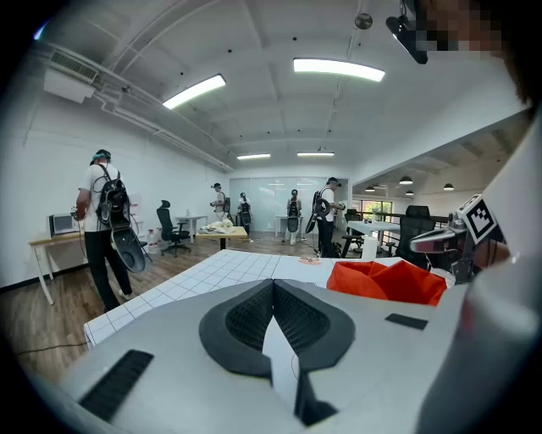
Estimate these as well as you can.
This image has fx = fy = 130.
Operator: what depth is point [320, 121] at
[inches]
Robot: 133.0
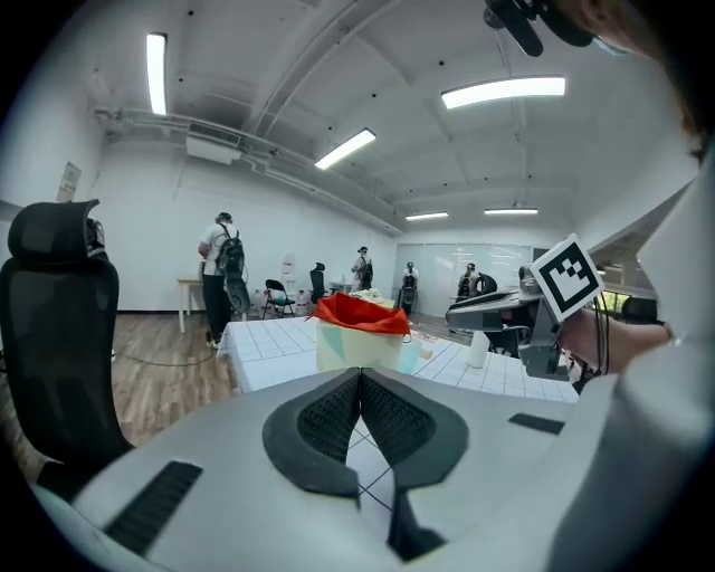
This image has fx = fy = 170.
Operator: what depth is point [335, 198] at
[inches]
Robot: 145.9
